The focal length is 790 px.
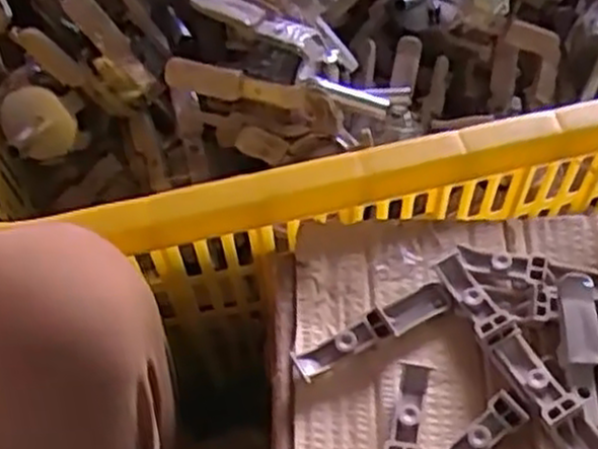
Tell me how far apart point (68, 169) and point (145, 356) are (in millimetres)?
359

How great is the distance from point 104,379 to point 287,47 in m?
0.310

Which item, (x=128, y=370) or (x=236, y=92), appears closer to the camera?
(x=128, y=370)

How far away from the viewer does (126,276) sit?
0.417 metres

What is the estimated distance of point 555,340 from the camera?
440mm

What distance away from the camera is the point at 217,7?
62.6 centimetres

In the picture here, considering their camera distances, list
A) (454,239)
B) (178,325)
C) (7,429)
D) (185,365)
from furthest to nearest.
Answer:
(185,365) > (178,325) > (454,239) > (7,429)

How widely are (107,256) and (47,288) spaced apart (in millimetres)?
33

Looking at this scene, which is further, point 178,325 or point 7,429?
point 178,325

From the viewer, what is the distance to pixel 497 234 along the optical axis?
481 mm

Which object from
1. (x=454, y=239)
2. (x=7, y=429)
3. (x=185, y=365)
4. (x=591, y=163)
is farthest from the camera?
(x=185, y=365)

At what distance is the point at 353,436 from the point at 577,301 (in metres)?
0.149

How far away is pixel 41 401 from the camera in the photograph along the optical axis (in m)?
0.398

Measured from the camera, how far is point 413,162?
498 millimetres

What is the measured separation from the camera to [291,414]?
42.6cm

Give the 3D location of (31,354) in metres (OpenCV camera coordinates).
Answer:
(-0.130, 0.065, 0.400)

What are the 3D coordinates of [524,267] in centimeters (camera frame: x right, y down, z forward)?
(13.6, 2.6, 46.8)

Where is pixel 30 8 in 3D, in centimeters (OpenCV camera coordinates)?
(-21.6, -17.2, 70.3)

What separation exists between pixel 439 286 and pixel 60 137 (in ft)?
1.285

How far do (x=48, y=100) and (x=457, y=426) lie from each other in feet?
1.479

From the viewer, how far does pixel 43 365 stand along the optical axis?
15.73 inches

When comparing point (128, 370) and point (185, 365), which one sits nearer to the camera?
point (128, 370)

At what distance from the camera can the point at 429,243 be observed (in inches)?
18.92
